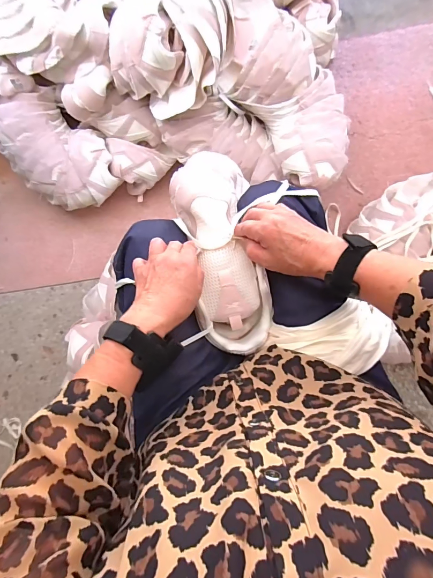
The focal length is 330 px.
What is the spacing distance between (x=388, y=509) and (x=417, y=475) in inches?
1.46

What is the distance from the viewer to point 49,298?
2.982ft

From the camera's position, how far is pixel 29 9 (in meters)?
0.644

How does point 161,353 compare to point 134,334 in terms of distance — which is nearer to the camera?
point 134,334

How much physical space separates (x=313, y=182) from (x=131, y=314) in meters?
0.512

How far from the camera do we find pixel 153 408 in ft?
1.431

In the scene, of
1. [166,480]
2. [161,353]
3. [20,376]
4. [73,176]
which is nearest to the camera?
[166,480]

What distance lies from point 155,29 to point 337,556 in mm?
767

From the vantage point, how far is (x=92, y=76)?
2.276 feet

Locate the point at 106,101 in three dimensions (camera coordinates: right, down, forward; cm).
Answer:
(-25.0, -42.6, 75.3)

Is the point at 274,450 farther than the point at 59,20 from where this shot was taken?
No

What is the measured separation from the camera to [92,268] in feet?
2.952

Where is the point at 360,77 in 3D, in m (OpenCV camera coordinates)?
(0.365, -0.536, 0.842)

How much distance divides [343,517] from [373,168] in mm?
861

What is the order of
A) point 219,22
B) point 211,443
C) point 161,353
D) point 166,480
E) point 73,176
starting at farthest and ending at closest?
point 73,176
point 219,22
point 161,353
point 211,443
point 166,480

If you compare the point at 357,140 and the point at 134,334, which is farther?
the point at 357,140

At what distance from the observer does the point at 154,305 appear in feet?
1.113

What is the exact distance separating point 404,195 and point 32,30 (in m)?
0.849

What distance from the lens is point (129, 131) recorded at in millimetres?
777

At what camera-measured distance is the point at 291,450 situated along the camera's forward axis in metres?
0.259

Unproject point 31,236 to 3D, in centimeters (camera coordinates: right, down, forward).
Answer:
(-50.9, -14.4, 91.6)

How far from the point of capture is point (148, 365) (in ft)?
1.081

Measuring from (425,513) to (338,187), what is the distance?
0.805 metres
